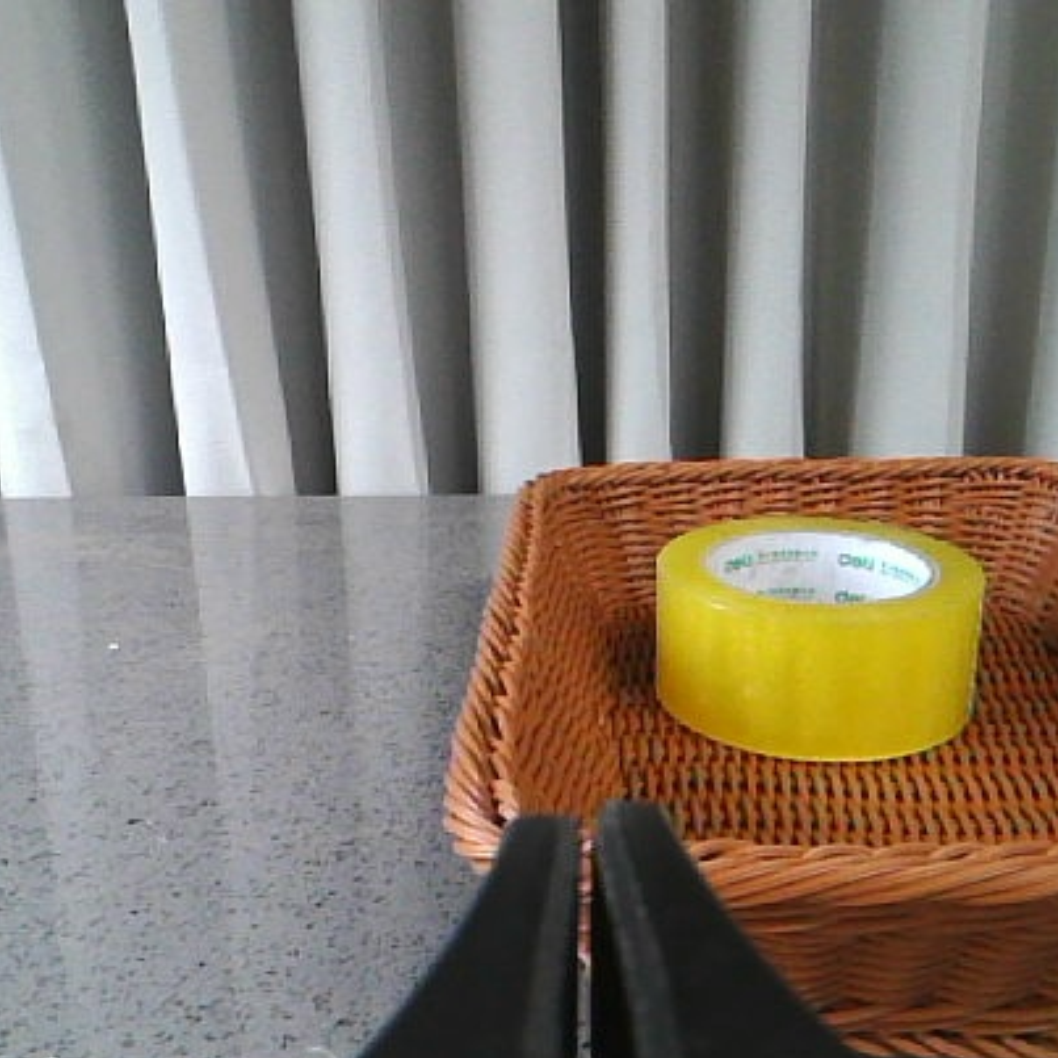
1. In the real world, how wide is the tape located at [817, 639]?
4.3 inches
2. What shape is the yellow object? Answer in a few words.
A short, hollow cylinder (ring)
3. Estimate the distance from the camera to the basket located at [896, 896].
The basket located at [896, 896] sits about 10.1 inches away.
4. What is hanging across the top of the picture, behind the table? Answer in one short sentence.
It is a pale grey curtain hanging in folds.
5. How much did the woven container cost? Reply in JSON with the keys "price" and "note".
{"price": null, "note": "The price can't be told from the photo."}
